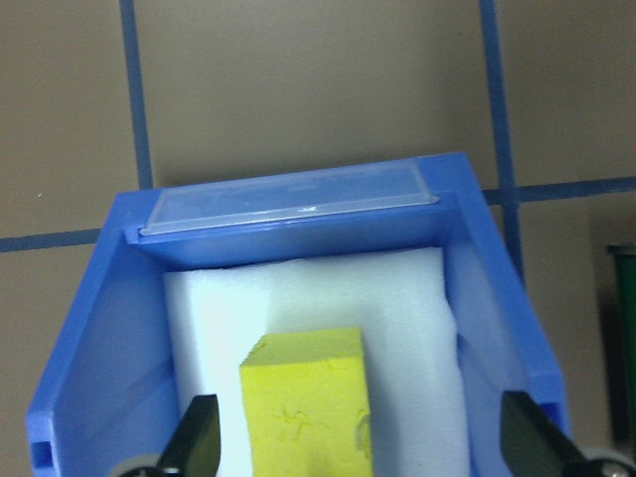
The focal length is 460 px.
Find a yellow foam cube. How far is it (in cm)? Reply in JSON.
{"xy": [308, 406], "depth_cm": 21.5}
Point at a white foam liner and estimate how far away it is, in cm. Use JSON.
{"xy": [298, 298], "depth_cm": 27.9}
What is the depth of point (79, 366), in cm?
19.6
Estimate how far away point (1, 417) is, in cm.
32.7
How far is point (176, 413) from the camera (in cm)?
28.2
